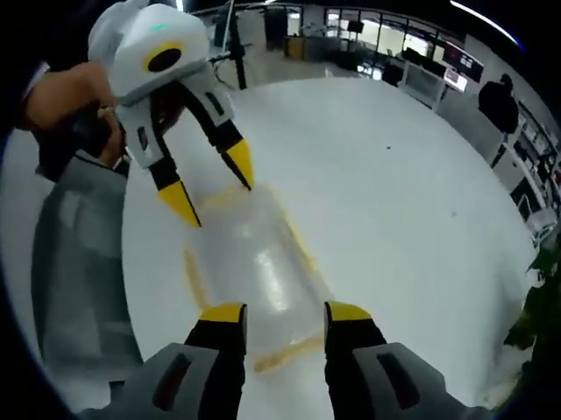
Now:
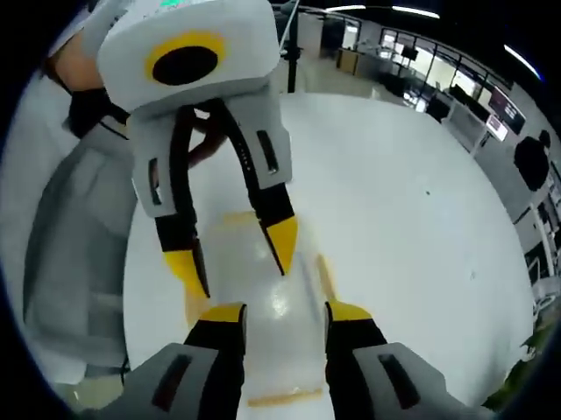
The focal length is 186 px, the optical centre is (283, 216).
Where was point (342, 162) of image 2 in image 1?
[301, 140]
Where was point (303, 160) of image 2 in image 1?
[265, 146]
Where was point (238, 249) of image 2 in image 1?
[223, 238]
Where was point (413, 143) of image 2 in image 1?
[369, 109]
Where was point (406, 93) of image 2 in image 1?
[359, 65]
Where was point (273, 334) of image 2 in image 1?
[274, 308]
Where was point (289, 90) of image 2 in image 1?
[241, 87]
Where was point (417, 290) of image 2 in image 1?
[402, 238]
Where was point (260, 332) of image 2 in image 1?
[261, 308]
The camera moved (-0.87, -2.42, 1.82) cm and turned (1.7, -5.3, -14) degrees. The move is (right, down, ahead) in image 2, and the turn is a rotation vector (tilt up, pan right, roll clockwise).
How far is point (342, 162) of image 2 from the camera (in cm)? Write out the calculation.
In image 1: (301, 140)
Lens distortion: small
With the camera's turn undone = (301, 140) rotated by (-1.7, 5.3, 14) degrees = (336, 154)
Shift in y = 154 − 162 = -8 px, too small to triangulate
Estimated depth ≈ 34.4 cm
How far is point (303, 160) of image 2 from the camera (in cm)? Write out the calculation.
In image 1: (265, 146)
Lens distortion: small
With the camera's turn undone = (265, 146) rotated by (-1.7, 5.3, 14) degrees = (299, 152)
Shift in y = 152 − 160 = -8 px, too small to triangulate
Estimated depth ≈ 33.9 cm
